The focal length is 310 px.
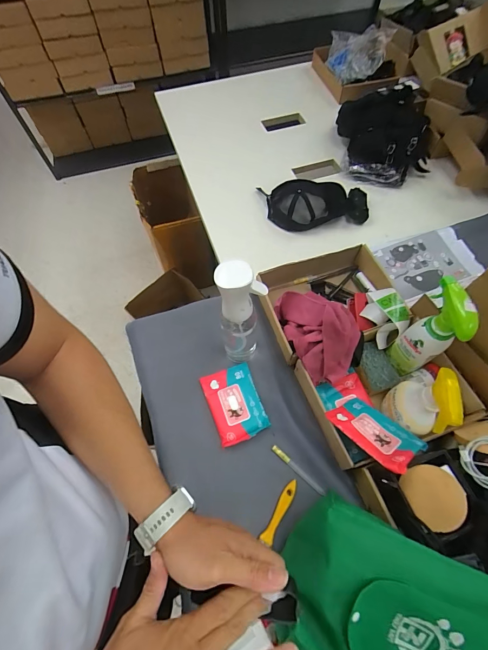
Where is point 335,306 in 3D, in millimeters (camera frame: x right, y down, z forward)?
(176, -36, 608)

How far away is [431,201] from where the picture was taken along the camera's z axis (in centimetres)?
91.3

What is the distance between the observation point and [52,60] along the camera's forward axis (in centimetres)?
149.8

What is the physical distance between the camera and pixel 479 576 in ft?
1.27

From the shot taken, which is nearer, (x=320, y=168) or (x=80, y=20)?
(x=320, y=168)

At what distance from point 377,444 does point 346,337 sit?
182 mm

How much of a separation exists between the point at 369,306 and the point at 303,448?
12.63 inches

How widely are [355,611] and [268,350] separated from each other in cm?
41.9

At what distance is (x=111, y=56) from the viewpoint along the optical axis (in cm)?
155.6

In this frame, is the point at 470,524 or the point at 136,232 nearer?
the point at 470,524

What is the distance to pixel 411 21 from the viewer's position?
129.0 centimetres

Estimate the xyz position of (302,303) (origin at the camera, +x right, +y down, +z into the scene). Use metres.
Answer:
(0.120, -0.045, 0.646)

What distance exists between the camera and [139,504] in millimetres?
320

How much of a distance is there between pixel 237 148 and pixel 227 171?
0.11 meters

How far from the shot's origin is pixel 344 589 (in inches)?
15.76

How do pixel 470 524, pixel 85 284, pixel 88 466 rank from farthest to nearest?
pixel 85 284
pixel 470 524
pixel 88 466

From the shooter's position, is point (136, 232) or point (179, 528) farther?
point (136, 232)

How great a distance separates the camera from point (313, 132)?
1111mm

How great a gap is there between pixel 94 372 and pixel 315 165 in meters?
0.97

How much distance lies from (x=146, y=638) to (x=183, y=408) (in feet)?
1.25

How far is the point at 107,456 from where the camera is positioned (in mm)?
333

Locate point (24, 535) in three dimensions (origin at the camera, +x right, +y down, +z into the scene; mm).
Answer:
(-161, 154, 230)

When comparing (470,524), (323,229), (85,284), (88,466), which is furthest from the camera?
(85,284)
